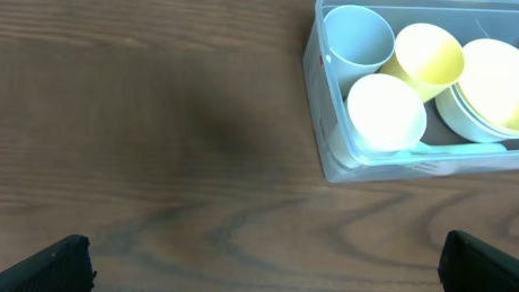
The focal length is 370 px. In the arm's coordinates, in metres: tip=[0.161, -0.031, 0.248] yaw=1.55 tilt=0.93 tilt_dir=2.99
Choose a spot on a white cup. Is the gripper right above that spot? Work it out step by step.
White cup: pixel (360, 35)
Spot straight below the gripper: (206, 288)
Error right in the picture ≈ 0.144 m
Error up in the picture ≈ 0.249 m
Picture right, in the arm's axes = (cos(yaw), sin(yaw)) = (cos(1.55), sin(1.55)) = (0.021, 1.000)
Picture up, in the arm's axes = (-sin(yaw), cos(yaw)) = (-1.000, 0.021)
Move = error right × picture right + error up × picture up = 0.144 × (0.021, 1.000) + 0.249 × (-1.000, 0.021) = (-0.246, 0.149) m
New position = tip + move = (0.161, -0.031) + (-0.246, 0.149) = (-0.085, 0.118) m
Length of the move = √((-0.246)² + 0.149²) = 0.288 m
Lined up (within 0.02 m)? 0.288 ≥ 0.02, so no
